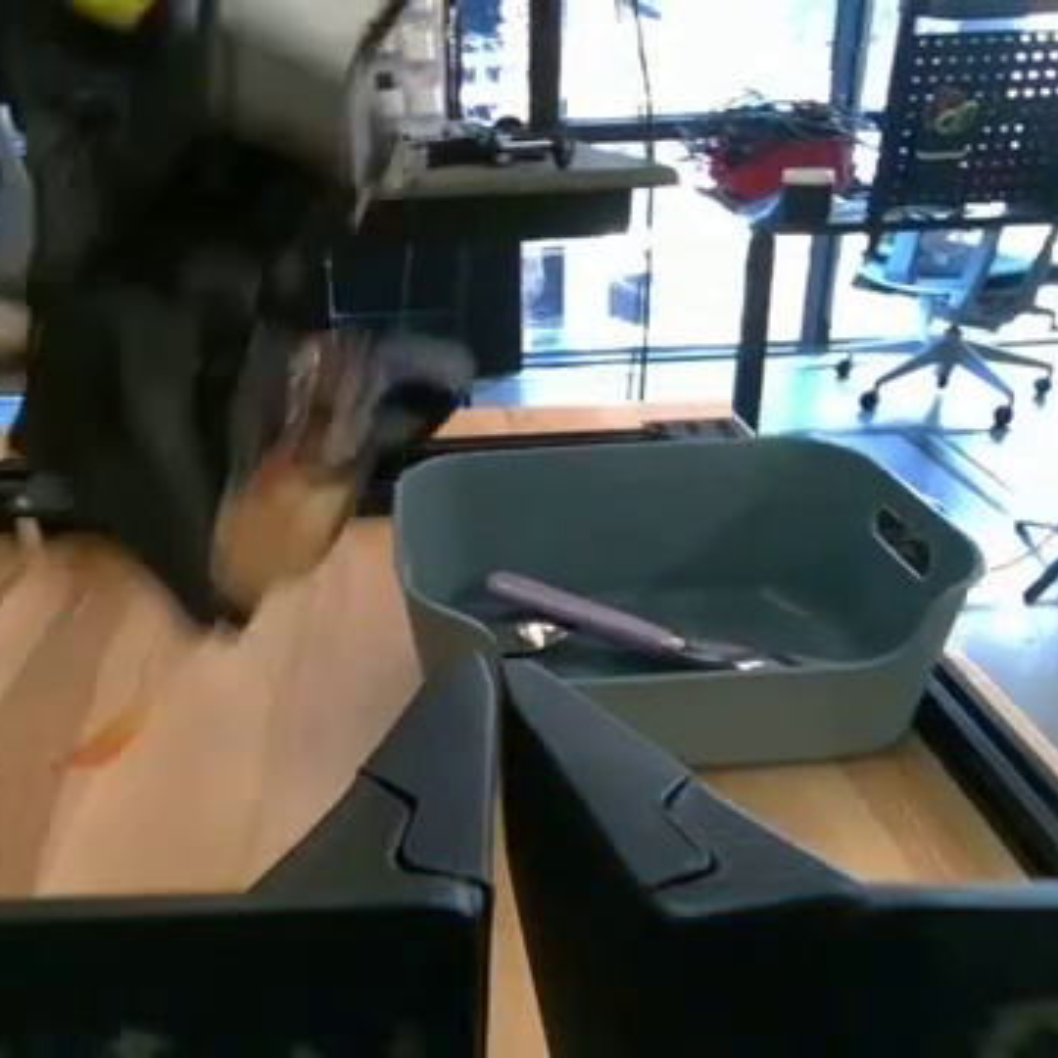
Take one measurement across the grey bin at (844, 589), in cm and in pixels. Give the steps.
Physical span ≈ 18.5 cm
Edge pixels: (408, 613), (966, 593)
Span in the image = √((966 - 408)² + (613 - 593)²) = 558 px
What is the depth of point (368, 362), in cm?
27.1
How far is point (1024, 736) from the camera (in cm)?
33.7
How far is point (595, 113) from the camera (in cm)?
313.2
